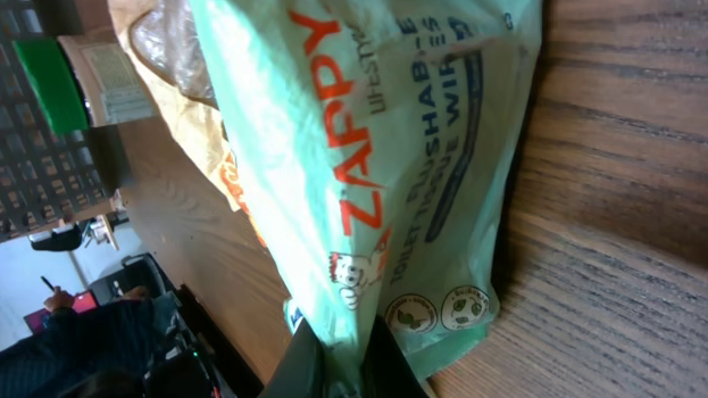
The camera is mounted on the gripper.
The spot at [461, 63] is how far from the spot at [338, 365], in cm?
My estimate is 6.6 cm.
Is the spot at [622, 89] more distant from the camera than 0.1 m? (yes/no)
No.
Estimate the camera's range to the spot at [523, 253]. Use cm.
Approximately 10.7 cm.
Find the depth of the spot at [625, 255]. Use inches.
Around 3.4 in.
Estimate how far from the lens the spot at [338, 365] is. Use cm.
Roughly 7.5 cm.
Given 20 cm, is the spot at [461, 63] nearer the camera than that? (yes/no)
Yes.
